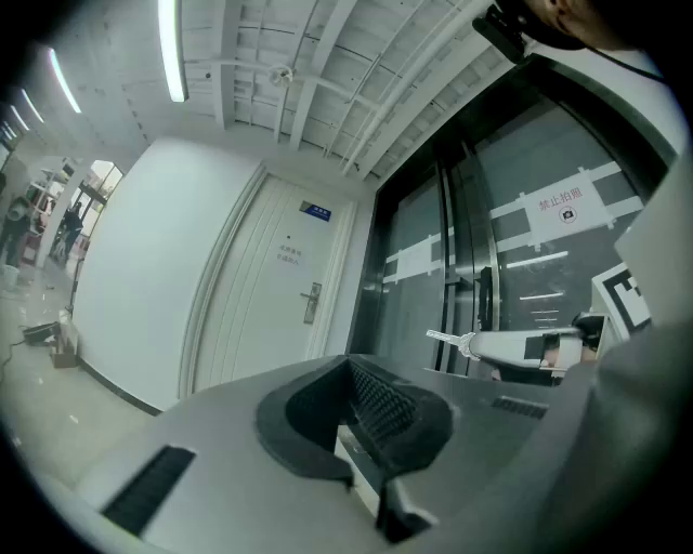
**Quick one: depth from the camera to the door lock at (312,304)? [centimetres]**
About 125.1 cm.

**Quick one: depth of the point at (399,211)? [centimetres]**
About 139.3 cm.

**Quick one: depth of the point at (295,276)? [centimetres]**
About 124.3 cm.

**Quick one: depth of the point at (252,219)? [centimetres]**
About 117.6 cm.

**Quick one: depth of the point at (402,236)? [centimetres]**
About 123.3 cm.

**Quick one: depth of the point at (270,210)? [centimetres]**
About 123.8 cm.

